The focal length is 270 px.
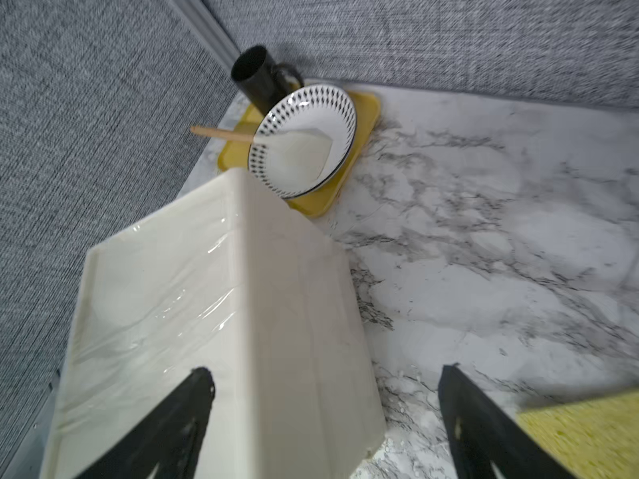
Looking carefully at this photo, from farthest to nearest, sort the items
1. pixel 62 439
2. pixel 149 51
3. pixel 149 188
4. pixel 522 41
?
pixel 149 188 → pixel 149 51 → pixel 522 41 → pixel 62 439

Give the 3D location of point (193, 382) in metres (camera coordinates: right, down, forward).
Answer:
(-0.040, 0.043, 0.088)

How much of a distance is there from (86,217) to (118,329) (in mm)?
495

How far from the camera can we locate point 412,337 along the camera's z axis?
313 mm

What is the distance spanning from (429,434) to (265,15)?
2.158ft

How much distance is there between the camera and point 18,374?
1.876 ft

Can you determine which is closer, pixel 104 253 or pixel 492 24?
pixel 104 253

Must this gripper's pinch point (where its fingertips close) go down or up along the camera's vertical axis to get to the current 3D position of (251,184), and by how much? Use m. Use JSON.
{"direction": "up", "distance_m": 0.088}

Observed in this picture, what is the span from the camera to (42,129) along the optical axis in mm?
473

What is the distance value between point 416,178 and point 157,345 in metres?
0.341

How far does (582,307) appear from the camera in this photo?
0.254 m

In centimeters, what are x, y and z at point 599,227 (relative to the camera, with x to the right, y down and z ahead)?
(28.5, -1.1, 26.6)

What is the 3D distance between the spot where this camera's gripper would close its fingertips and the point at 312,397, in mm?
105

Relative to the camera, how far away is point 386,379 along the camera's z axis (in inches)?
12.29

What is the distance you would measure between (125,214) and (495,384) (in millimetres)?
723

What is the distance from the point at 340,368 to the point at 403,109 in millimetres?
367

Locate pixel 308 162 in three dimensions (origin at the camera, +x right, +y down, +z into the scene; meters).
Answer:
(-0.019, -0.123, 0.457)

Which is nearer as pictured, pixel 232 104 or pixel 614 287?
pixel 614 287

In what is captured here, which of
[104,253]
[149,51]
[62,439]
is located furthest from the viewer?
[149,51]

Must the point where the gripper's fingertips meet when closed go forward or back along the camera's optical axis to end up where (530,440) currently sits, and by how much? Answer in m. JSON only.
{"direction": "back", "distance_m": 0.033}

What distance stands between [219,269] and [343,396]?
0.146 m

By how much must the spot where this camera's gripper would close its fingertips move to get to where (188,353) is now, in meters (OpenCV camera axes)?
(-0.085, 0.018, 0.075)

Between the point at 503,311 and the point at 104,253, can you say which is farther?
the point at 503,311

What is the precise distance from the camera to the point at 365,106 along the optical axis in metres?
0.443

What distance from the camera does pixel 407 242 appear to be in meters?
0.350

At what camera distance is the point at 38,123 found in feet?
1.531

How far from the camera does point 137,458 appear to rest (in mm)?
64
